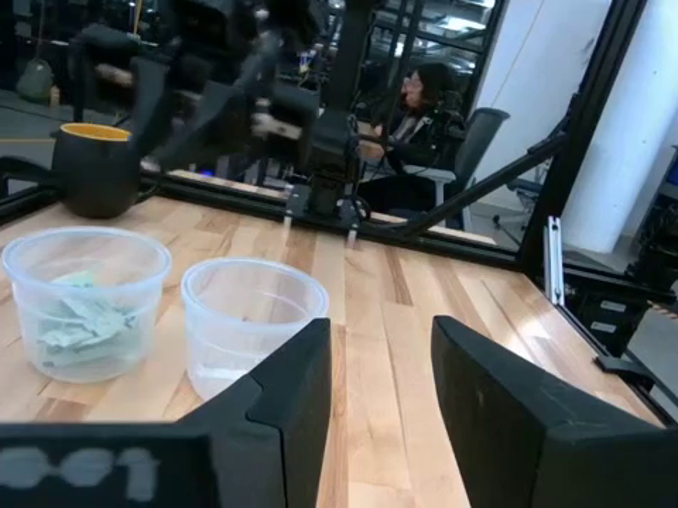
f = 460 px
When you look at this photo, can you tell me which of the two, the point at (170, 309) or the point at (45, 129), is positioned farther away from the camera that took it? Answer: the point at (45, 129)
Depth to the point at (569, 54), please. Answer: about 3004 mm
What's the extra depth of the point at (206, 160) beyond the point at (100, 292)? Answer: about 51 mm
